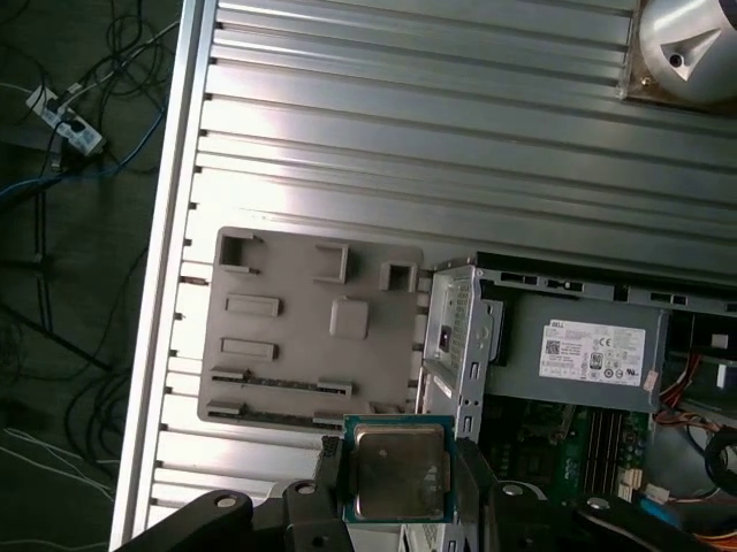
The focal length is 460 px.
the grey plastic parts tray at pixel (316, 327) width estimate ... 0.227 m.
